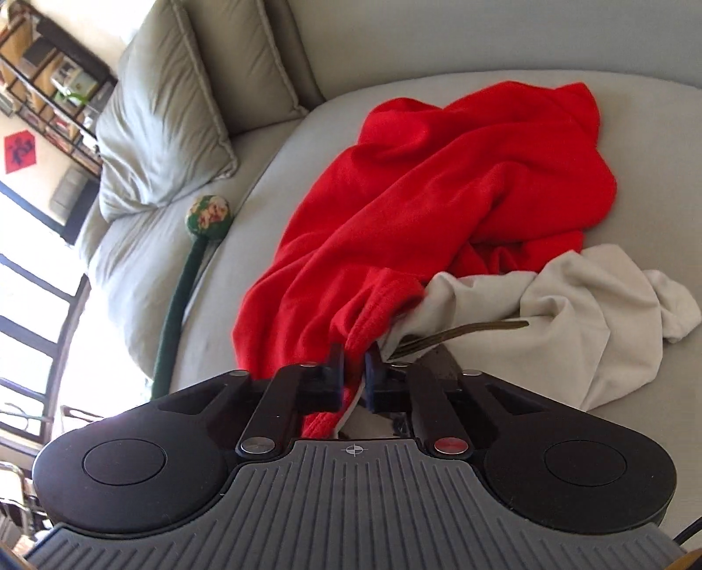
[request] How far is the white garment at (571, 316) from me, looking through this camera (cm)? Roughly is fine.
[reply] 14 cm
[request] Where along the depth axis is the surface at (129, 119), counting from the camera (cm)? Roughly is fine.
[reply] 65 cm
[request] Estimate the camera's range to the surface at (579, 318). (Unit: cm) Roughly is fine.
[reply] 14 cm
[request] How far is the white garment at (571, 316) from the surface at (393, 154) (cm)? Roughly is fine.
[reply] 19 cm
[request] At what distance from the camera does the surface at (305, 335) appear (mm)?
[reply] 177 mm
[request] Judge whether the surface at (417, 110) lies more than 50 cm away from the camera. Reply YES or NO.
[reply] NO
